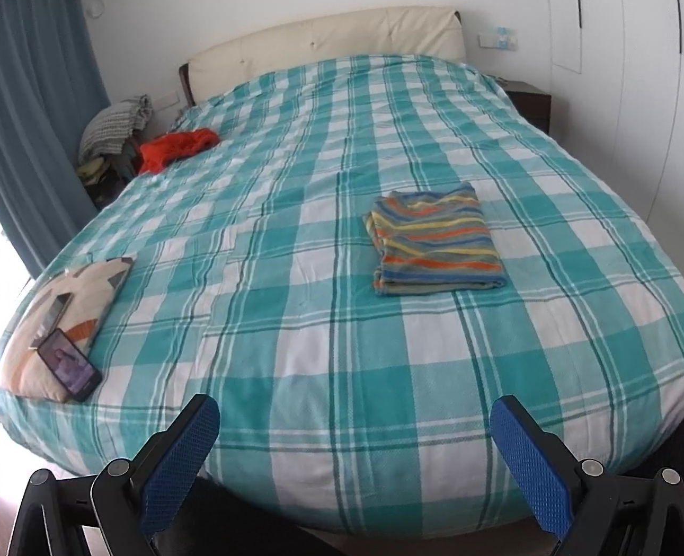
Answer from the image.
| depth at the spot at [257, 86] | 150.7 cm. |
| the spot at [201, 227] z-depth | 69.7 cm. |
| the spot at [408, 81] depth (from camera) | 129.9 cm. |
| measured depth of the spot at [370, 30] | 137.2 cm. |
| camera depth of the spot at [147, 192] | 105.8 cm. |
| farther from camera (the spot at [378, 283] vs the spot at [369, 536]) | The spot at [378, 283]. |
